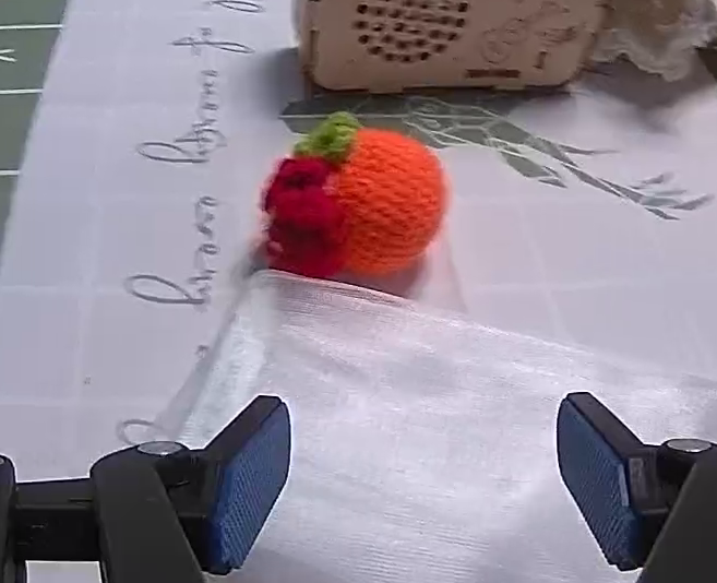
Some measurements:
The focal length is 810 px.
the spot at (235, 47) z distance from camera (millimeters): 317
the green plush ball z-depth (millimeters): no green plush ball visible
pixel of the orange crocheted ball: (360, 200)
